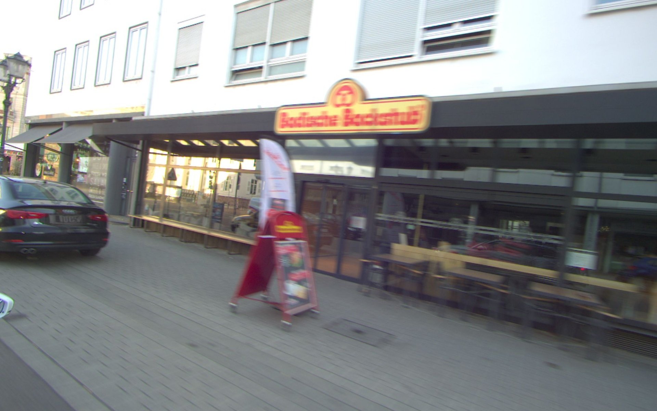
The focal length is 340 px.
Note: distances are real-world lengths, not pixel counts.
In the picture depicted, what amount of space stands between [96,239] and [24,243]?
1.06 metres

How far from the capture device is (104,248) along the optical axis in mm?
6493

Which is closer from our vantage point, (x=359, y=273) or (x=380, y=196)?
(x=380, y=196)

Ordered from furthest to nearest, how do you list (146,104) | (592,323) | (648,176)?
(146,104), (648,176), (592,323)

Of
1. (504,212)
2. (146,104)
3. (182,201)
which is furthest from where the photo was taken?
(504,212)

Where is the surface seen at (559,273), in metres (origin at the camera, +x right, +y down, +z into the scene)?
(3.69, 0.90, 5.42)

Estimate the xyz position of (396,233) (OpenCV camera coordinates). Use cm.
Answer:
(163, 43, 827)

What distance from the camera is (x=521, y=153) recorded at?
730 cm

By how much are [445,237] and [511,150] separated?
4.44m

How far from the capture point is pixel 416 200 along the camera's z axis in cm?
937

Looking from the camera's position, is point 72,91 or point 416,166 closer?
point 416,166

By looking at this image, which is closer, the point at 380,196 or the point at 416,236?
the point at 380,196

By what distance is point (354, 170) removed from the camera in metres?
7.40

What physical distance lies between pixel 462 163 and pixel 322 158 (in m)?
4.02

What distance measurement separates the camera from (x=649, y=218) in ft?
34.0

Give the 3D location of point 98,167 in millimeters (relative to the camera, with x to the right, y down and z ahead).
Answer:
(-9896, -1932, 14443)

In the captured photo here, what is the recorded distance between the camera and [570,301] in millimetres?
4571

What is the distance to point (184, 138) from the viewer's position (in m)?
8.81

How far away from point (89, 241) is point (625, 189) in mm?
23794

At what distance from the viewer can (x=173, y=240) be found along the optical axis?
1014 centimetres

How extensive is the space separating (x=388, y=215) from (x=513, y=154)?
313cm

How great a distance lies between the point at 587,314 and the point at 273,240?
193 inches

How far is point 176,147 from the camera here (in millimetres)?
12851
